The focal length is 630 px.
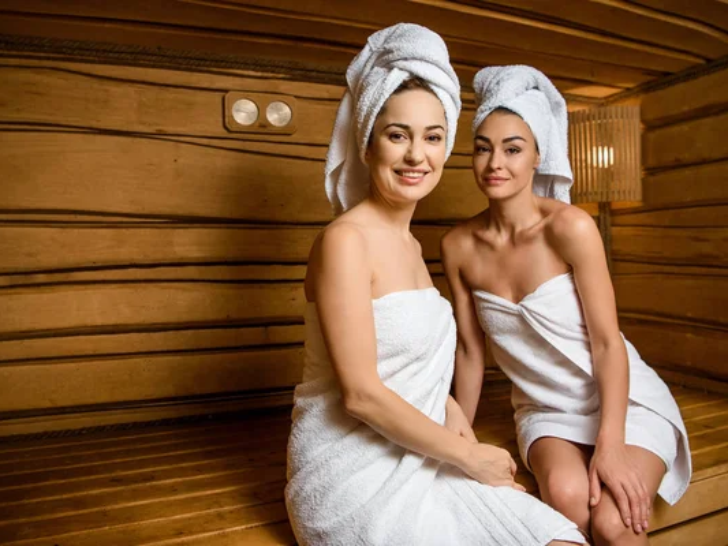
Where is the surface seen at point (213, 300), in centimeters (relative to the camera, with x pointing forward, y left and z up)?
(261, 63, -12)

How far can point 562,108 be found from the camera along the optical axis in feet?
6.72

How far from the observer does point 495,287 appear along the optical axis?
2055 mm

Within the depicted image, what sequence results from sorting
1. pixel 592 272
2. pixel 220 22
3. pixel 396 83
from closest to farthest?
1. pixel 396 83
2. pixel 592 272
3. pixel 220 22

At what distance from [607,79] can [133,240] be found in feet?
7.72

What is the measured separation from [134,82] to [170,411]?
4.39 ft

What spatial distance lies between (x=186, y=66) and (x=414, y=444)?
6.10 feet

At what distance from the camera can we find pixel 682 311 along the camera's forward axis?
3.06 metres

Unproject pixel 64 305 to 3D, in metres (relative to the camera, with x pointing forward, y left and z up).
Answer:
(2.41, 1.15, -0.12)

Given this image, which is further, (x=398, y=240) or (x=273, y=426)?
(x=273, y=426)

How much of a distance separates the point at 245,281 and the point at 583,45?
173cm

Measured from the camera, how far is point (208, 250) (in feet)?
8.52

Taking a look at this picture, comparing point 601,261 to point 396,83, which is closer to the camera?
point 396,83

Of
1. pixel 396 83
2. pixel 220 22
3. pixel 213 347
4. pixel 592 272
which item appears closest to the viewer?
pixel 396 83

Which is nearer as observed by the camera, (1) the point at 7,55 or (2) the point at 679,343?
(1) the point at 7,55

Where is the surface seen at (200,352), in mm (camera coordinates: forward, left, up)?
(2616, 684, -334)

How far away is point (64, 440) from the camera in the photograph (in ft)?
7.95

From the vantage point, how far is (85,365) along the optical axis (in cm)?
246

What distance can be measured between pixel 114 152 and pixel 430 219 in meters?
1.43

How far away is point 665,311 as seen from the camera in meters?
3.15

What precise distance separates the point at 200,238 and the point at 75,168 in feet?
1.75

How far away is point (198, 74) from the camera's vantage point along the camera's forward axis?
2562mm

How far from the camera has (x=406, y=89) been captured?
151cm
